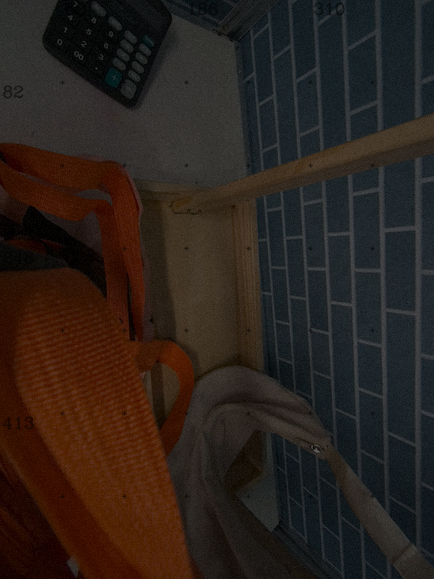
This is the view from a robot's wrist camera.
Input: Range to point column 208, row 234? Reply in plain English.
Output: Point column 208, row 234 is at a depth of 42.9 centimetres.
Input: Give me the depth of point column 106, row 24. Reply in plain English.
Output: The camera sees point column 106, row 24 at a depth of 28.8 centimetres.
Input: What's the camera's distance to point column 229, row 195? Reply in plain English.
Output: The estimated depth of point column 229, row 195 from the camera is 30.5 centimetres.
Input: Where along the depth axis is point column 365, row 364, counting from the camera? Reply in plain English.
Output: The range from the camera to point column 365, row 364 is 44.3 centimetres.
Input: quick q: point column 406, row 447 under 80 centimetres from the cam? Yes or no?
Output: yes
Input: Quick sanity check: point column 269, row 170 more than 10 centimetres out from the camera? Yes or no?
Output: yes
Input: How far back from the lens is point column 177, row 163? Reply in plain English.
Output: Relative to the camera, point column 177, row 163 sits at a depth of 39.2 centimetres.
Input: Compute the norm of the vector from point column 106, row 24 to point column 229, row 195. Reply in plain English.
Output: The real-world distance between point column 106, row 24 and point column 229, row 195 is approximately 27.2 centimetres.
